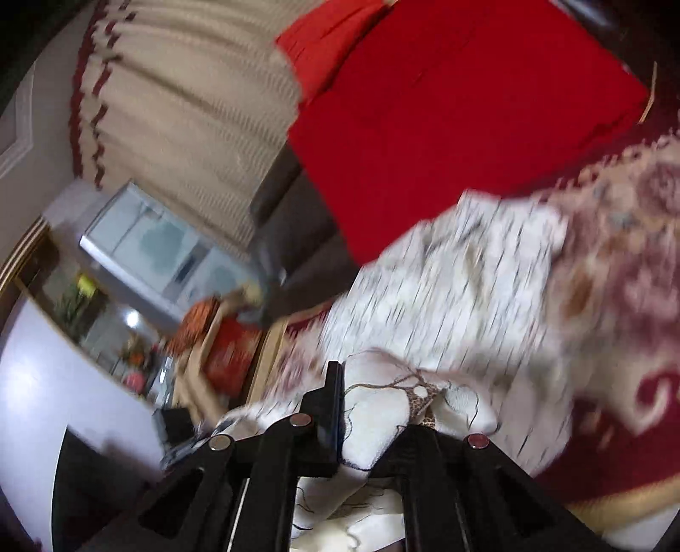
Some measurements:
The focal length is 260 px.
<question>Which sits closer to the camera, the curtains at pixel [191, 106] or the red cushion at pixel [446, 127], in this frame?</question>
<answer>The red cushion</answer>
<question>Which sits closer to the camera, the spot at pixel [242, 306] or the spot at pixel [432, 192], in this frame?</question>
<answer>The spot at pixel [432, 192]</answer>
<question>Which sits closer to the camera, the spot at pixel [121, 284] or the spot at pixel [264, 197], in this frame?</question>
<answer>The spot at pixel [264, 197]</answer>
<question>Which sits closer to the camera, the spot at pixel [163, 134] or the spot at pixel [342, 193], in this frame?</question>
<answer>The spot at pixel [342, 193]</answer>
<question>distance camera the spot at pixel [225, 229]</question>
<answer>1.418 m</answer>
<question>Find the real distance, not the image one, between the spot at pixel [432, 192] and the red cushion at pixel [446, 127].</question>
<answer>0.151 m</answer>
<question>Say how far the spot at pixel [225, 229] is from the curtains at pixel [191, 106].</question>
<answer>0.781 m</answer>
